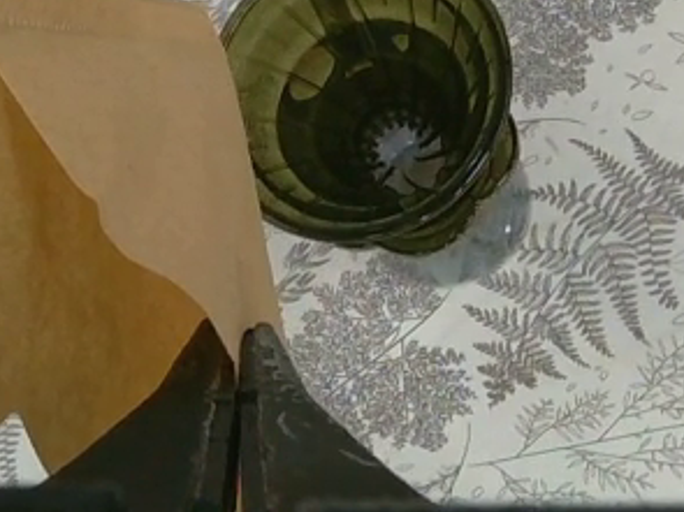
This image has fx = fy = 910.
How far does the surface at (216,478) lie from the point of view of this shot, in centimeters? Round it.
The depth is 8 cm.
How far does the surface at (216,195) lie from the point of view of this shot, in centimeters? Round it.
The depth is 15 cm.
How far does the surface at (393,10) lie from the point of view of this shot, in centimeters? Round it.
The depth is 33 cm.
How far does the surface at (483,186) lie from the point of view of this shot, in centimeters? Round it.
The depth is 35 cm.
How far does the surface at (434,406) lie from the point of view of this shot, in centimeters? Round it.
The depth is 49 cm.
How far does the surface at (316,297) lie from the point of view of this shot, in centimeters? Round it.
The depth is 51 cm.
